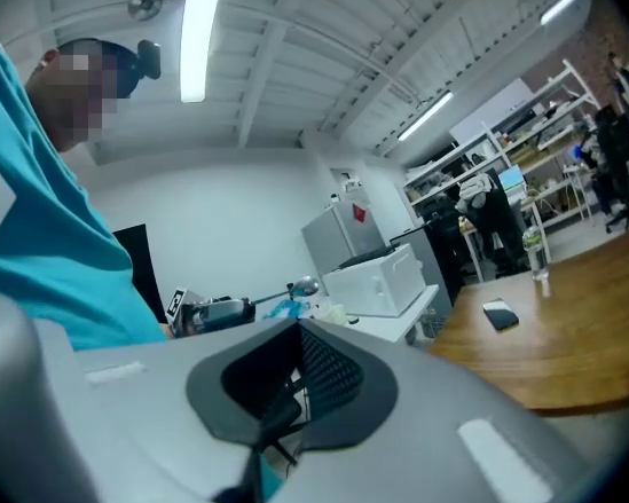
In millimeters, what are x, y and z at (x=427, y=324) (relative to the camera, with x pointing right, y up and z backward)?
(1033, -683, -1405)

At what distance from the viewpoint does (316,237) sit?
5.497 ft

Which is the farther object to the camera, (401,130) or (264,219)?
(401,130)

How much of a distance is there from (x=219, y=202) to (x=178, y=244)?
0.562 meters

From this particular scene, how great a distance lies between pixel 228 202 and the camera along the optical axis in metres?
1.547

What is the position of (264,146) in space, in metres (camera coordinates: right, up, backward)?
(-0.659, 1.391, -1.978)

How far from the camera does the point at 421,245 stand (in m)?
1.330

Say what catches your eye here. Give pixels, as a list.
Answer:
- metal spoon (295, 288)

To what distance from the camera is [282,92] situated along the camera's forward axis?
1.414 m

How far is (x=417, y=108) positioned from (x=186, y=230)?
368.7 cm

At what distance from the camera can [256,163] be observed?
5.879ft

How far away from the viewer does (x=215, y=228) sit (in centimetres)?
143.9

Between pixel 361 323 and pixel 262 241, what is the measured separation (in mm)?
1162

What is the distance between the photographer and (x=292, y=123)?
1.876 meters

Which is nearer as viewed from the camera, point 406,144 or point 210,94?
point 210,94

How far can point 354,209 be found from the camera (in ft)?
5.036

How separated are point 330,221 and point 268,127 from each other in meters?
1.528

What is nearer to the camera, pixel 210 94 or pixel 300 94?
pixel 210 94
